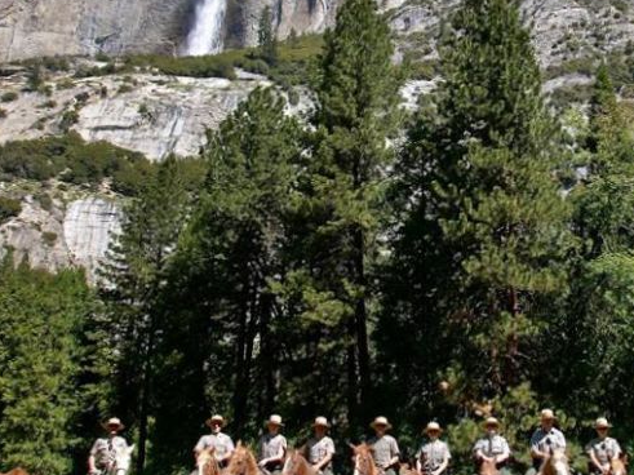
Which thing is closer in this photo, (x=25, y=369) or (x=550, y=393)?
(x=550, y=393)

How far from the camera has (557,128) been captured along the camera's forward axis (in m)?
29.3

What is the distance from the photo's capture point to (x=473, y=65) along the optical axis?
29.4 m

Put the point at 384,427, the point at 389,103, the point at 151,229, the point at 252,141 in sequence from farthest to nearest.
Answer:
1. the point at 151,229
2. the point at 252,141
3. the point at 389,103
4. the point at 384,427

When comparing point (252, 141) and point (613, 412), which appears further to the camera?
point (252, 141)

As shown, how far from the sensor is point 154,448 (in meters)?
42.2

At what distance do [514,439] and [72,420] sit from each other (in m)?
29.5

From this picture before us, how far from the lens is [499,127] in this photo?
28493mm

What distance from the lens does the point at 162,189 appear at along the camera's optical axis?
159ft

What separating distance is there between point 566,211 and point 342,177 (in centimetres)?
812

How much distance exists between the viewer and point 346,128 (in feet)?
103

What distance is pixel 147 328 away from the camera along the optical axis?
4587 centimetres

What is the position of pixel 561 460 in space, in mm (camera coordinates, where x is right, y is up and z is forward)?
(4294, -3918, 14413)

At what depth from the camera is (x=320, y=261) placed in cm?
3107

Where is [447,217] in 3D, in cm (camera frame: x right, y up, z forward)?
(449, 69, 2814)

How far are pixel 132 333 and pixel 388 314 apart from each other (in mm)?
20416

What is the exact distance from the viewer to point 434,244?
2926 centimetres

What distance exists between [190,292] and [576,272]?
18.6 m

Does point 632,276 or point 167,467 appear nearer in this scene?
point 632,276

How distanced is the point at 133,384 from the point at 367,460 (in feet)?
106

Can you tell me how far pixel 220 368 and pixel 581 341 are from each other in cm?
1935

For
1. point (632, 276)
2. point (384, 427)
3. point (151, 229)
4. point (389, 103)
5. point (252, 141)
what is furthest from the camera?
point (151, 229)

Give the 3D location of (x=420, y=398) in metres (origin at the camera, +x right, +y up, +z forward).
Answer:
(3.52, -5.42, 28.13)
